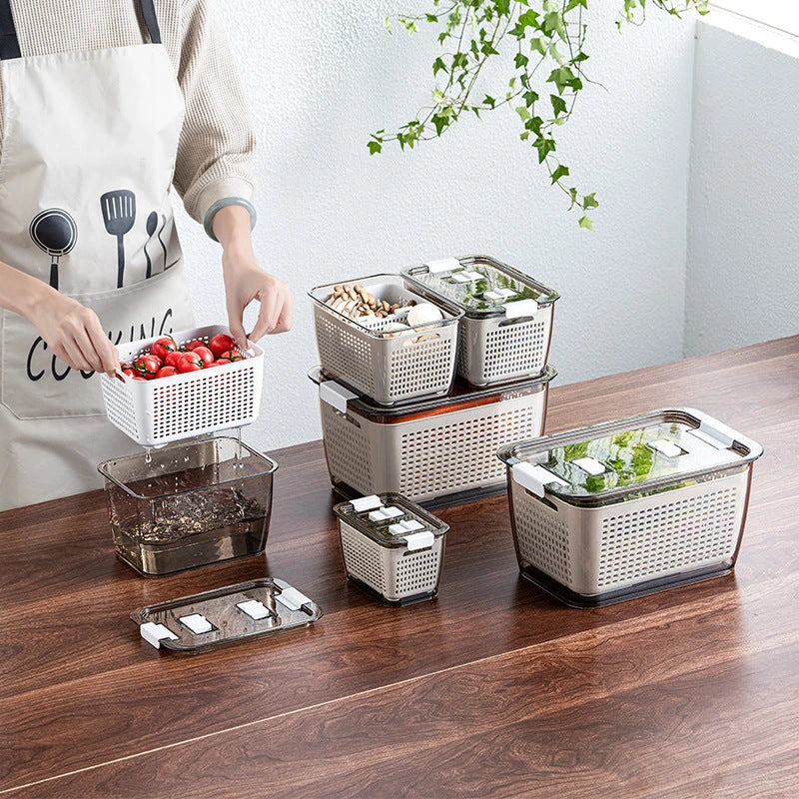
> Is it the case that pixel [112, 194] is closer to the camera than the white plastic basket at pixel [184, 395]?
no
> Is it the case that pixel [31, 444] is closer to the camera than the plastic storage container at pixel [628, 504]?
no
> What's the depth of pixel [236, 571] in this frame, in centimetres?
approx. 224.6 centimetres
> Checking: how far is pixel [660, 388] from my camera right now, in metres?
approx. 2.726 metres
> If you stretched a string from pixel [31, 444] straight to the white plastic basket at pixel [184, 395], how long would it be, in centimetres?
approx. 49.9 centimetres
